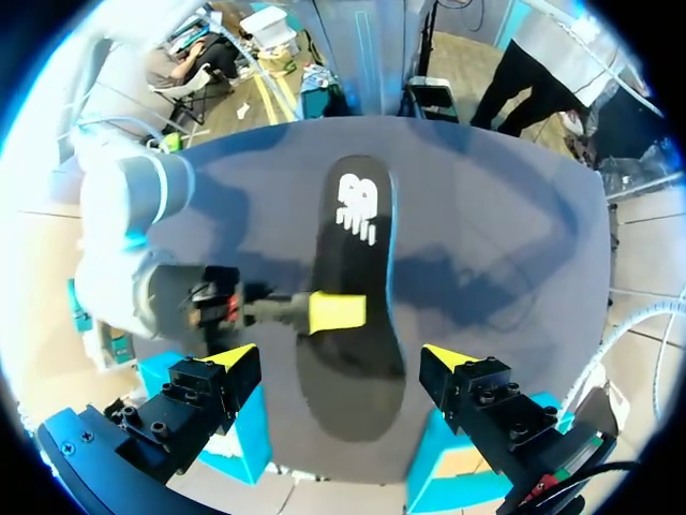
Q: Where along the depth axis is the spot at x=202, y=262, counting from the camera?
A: 50.4 centimetres
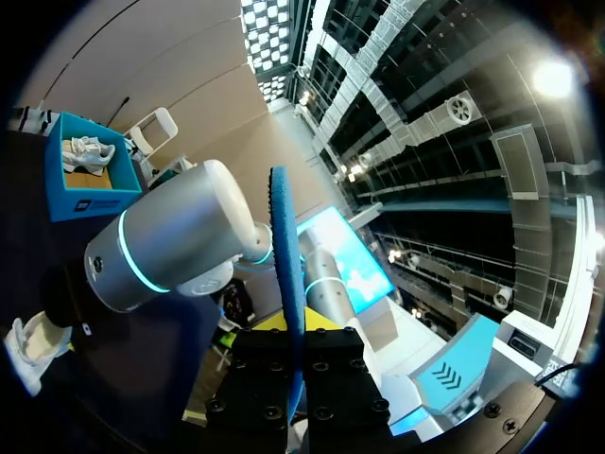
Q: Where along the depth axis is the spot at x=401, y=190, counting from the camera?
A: 530.1 centimetres
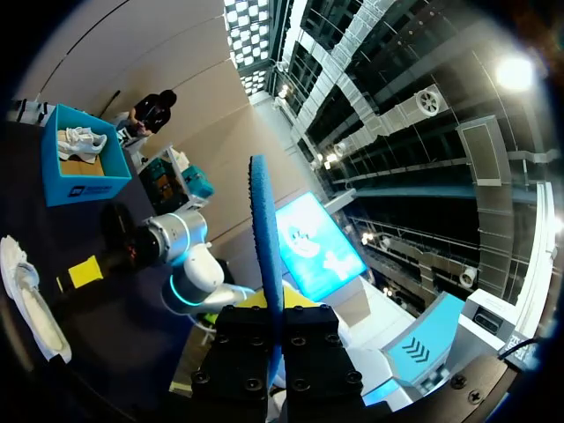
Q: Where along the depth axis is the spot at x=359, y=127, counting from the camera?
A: 440.1 centimetres
